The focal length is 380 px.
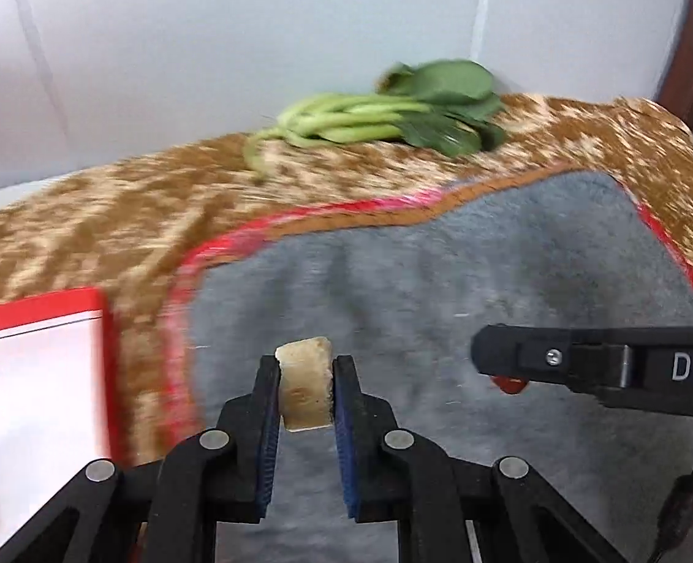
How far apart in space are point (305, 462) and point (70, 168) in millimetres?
330

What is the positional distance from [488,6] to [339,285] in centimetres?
30.1

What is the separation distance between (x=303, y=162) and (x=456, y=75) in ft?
0.522

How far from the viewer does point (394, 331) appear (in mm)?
210

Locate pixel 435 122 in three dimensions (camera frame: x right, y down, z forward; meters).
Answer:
(0.075, -0.129, 0.284)

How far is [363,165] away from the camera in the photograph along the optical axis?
295mm

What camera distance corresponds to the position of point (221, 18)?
22.7 cm

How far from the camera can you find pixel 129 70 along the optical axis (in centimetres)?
23.2

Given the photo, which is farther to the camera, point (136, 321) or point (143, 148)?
point (143, 148)

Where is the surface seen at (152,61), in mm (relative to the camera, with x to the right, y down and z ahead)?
(-151, -177, 234)

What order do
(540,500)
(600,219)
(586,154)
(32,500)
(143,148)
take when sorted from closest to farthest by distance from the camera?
(540,500), (32,500), (600,219), (143,148), (586,154)

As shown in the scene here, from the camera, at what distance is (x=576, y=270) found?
0.779 feet

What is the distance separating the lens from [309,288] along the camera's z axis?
0.212 m

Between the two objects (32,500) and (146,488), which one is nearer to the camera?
(146,488)

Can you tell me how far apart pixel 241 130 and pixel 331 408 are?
28.3 cm

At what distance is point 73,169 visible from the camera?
0.279 meters

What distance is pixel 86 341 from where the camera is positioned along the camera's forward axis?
186 millimetres

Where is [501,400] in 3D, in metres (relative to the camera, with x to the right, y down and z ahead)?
(0.089, 0.067, 0.194)

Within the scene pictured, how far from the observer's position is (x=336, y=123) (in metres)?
0.295

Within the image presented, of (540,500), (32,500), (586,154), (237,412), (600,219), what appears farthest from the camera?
(586,154)

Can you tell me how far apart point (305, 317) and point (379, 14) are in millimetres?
255

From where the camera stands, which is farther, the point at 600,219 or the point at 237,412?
the point at 600,219

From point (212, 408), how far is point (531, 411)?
17.3 cm
